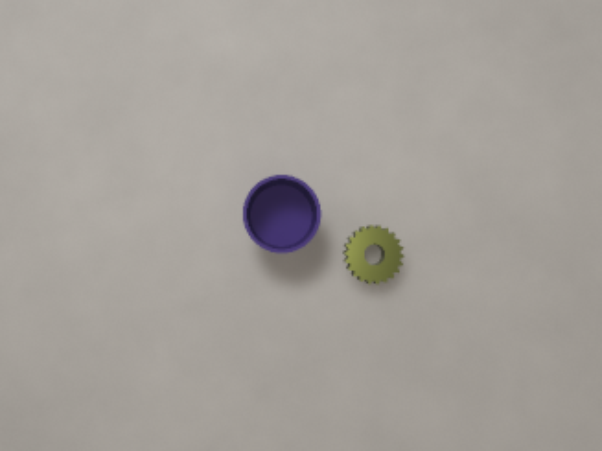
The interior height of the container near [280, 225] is 2.2 centimetres.
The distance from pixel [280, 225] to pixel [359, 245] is 3.5 centimetres.
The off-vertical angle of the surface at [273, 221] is 90 degrees.
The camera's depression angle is 87 degrees.
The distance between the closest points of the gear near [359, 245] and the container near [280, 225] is 1.5 centimetres.
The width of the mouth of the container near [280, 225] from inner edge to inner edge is 2.9 centimetres.
